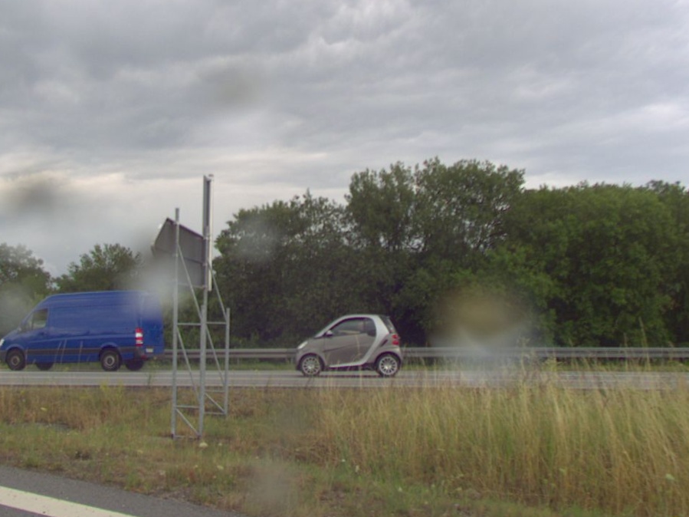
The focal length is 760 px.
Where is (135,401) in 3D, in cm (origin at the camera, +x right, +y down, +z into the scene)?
(-326, 218, 1156)

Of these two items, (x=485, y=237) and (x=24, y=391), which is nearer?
(x=24, y=391)

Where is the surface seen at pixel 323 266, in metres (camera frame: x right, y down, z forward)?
(-1.16, 0.39, 38.61)

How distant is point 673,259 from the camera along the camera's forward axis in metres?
38.2

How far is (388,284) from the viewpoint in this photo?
3683 centimetres

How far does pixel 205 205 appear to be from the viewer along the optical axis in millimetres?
11424

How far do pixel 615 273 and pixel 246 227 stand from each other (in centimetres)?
1842

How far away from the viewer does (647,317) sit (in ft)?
122

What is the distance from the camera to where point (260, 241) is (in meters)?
37.0

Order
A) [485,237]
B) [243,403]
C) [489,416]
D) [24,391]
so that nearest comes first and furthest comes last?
[489,416]
[243,403]
[24,391]
[485,237]

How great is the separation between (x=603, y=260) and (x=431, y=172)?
9.01 m

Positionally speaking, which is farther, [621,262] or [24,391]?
[621,262]

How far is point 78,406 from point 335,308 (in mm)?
25451

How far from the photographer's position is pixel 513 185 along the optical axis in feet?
128

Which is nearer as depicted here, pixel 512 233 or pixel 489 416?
pixel 489 416

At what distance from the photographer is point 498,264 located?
34.9 m

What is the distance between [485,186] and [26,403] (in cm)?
2938

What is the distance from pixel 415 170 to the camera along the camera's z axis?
132ft

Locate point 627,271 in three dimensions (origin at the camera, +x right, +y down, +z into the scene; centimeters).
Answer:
(1255, 59, 3726)

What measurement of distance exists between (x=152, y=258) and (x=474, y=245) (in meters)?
29.9

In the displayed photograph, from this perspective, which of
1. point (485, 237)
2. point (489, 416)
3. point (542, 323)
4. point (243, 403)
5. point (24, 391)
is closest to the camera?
point (489, 416)

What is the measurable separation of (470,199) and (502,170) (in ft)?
6.93

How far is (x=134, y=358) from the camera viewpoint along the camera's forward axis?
23.7 meters
